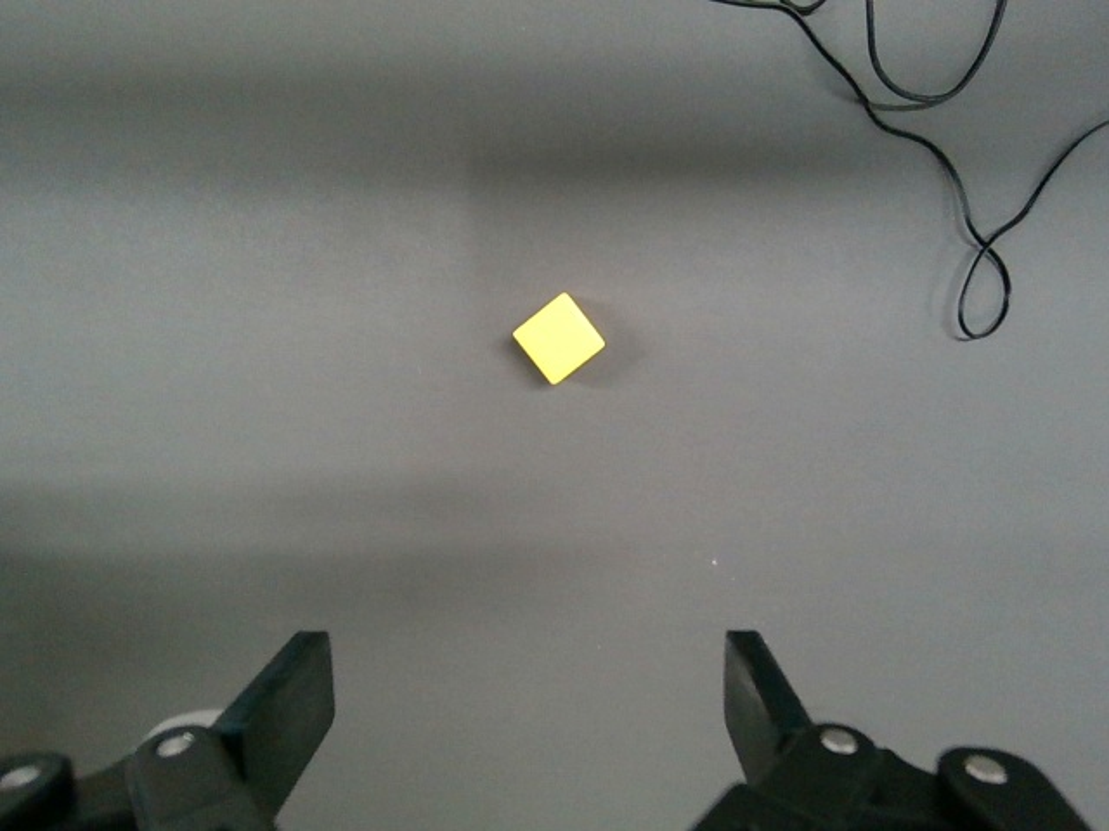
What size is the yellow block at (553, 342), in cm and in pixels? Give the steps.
Real size ≈ 5.0 cm
Endpoints: (533, 359), (586, 317)
Size in pixels = √((586 - 533)² + (359 - 317)²) = 68 px
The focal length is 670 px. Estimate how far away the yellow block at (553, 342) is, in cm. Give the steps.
Distance = focal length · real size / size in pixels = 670 · 5.0 / 68 = 49.3 cm
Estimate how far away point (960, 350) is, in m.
0.539
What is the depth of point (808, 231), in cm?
52.9
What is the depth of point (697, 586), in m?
0.577
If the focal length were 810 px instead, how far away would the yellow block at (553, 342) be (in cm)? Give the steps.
Distance = focal length · real size / size in pixels = 810 · 5.0 / 68 = 59.6 cm
